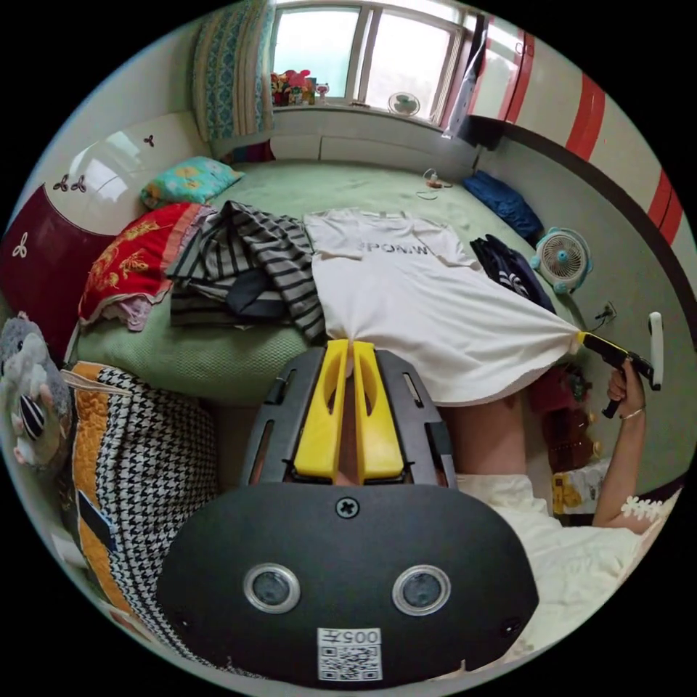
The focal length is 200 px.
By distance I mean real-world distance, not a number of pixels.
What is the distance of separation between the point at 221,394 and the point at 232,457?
0.455 m

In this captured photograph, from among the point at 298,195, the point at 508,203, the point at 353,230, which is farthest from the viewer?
the point at 508,203

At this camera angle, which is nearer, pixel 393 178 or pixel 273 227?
pixel 273 227

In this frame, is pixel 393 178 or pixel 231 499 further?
pixel 393 178

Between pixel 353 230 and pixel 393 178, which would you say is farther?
pixel 393 178

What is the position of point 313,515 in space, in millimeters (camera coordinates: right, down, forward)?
(-10, 44, 45)

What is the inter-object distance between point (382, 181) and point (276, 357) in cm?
120.3

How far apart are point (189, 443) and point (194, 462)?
69 mm

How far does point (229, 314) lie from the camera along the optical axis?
0.387 metres

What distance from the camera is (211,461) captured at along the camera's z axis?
588 millimetres

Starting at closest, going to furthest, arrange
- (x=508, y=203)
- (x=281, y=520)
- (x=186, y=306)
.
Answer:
(x=281, y=520) → (x=186, y=306) → (x=508, y=203)

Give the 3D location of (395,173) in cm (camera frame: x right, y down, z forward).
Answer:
(31.5, -129.4, 108.9)

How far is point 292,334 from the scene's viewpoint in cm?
42.3

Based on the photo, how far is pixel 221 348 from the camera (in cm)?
38.8

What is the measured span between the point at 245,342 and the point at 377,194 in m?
0.918

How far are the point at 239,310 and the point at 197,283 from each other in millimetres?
126

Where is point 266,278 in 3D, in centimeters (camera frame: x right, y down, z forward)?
(-18.4, -16.8, 40.7)

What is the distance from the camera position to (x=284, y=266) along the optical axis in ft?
1.403

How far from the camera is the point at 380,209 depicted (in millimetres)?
715

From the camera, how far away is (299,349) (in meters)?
0.413

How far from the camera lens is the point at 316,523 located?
43 millimetres

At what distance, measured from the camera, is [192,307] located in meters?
0.361

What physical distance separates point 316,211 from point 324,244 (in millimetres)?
246
